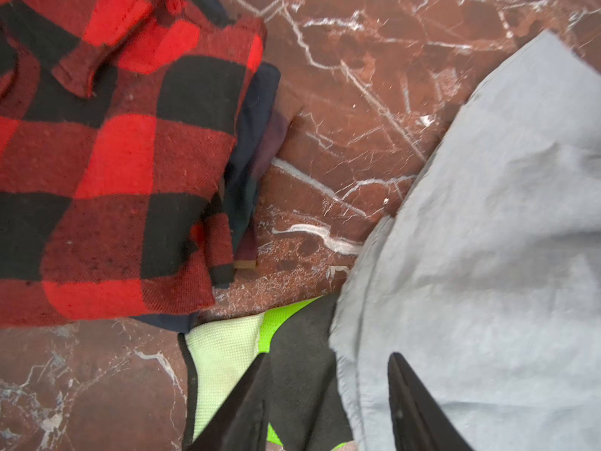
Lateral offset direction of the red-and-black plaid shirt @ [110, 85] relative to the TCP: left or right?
left
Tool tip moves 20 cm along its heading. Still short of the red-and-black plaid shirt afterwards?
no
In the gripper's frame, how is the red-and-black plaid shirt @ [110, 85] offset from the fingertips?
12.0 cm to the left, 8.9 cm up, 9.7 cm forward
